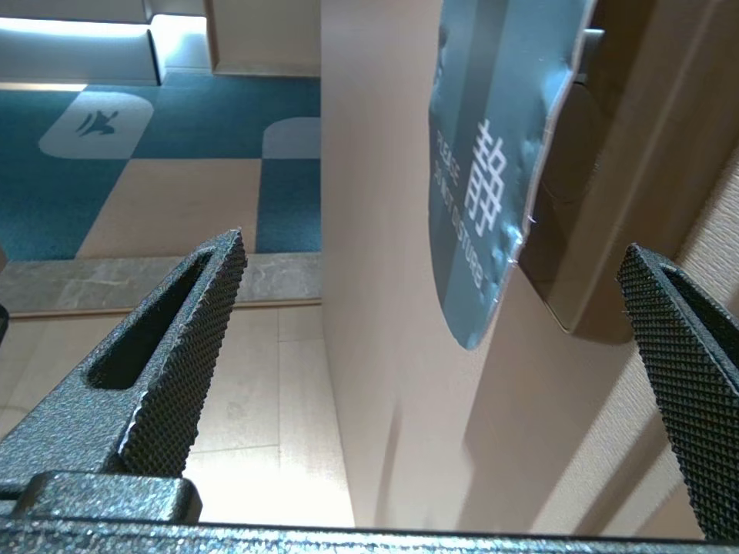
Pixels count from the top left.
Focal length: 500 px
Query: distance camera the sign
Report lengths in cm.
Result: Roughly 12.5 centimetres
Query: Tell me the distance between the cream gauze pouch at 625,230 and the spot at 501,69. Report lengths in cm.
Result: Cream gauze pouch not found
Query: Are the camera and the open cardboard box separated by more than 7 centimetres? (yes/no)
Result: Not in the image
